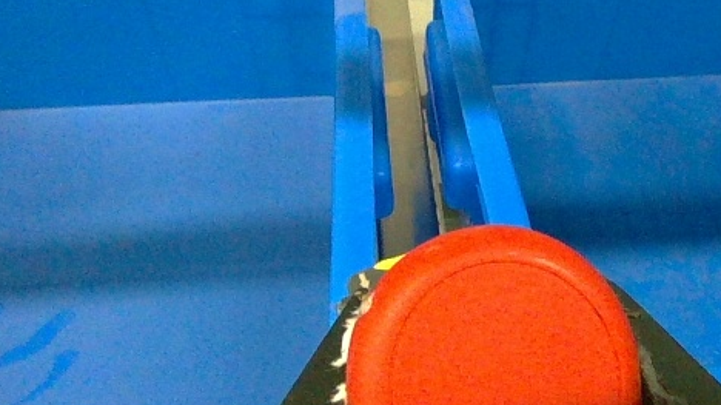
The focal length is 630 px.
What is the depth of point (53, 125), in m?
0.455
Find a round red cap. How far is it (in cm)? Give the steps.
Position in the image: (496, 381)
Edge pixels: (347, 374), (638, 374)
Size in the image = 638 - 347 = 291 px
Physical size ~ 3.4 cm
Distance from the camera = focal length * physical size / size in the image = 630 * 3.4 / 291 = 7.4 cm
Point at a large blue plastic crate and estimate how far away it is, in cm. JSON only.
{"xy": [667, 70], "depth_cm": 50.3}
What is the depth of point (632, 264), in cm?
40.4
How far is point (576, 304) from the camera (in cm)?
7.3
